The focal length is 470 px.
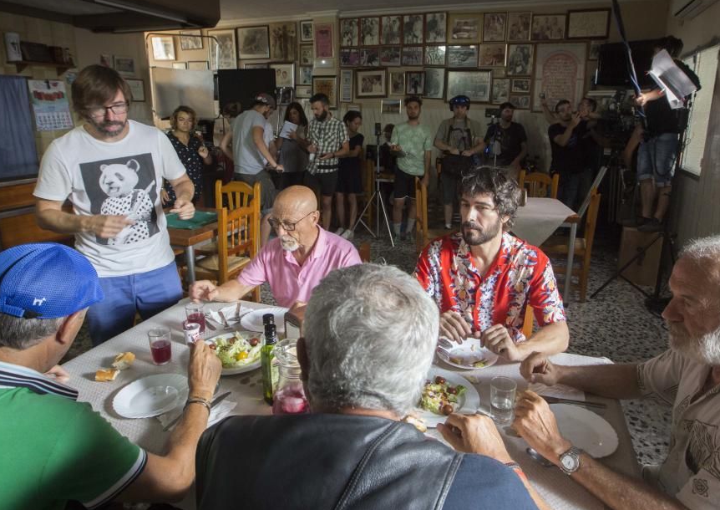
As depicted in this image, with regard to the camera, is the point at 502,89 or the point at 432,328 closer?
the point at 432,328

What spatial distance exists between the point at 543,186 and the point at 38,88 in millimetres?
5708

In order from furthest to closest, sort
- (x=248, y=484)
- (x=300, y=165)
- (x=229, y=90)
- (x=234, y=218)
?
(x=229, y=90)
(x=300, y=165)
(x=234, y=218)
(x=248, y=484)

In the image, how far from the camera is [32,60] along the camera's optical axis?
5027 millimetres

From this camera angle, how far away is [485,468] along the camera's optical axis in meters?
0.66

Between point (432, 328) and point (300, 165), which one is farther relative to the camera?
point (300, 165)

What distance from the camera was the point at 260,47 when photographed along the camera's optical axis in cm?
810

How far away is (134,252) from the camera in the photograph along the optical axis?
79.1 inches

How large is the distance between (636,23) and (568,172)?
237 cm

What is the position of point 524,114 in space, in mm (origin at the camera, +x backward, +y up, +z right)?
(-6956, 2104, 2462)

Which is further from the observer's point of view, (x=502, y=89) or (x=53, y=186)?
(x=502, y=89)

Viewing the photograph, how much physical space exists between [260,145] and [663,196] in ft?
13.2

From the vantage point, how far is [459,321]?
1.59m

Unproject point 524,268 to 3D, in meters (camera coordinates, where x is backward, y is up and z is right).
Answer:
(-1.81, -0.05, 0.64)

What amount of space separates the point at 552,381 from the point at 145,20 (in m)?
5.57

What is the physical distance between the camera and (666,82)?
3128 millimetres

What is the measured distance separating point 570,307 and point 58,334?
3622 millimetres

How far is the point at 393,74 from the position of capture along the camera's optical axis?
7497 millimetres

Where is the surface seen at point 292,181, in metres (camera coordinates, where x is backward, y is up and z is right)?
(-6.14, 0.97, -0.88)

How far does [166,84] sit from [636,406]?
8.35 m

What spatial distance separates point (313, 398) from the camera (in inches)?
30.3

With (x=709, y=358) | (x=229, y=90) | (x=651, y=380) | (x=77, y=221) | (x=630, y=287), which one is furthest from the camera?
(x=229, y=90)

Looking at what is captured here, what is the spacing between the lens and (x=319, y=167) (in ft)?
18.6
